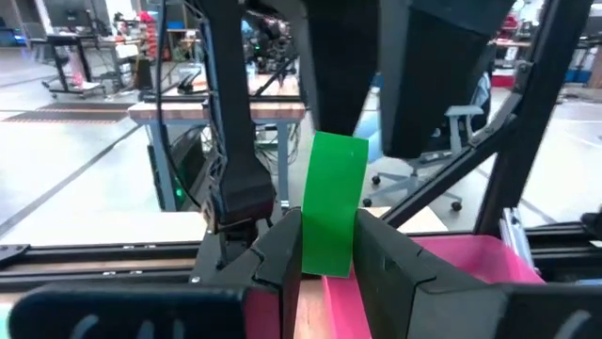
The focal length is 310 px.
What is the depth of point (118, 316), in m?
0.035
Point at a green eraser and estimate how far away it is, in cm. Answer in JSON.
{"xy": [340, 151], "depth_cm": 9.4}
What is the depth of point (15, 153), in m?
2.978
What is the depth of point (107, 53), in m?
4.622
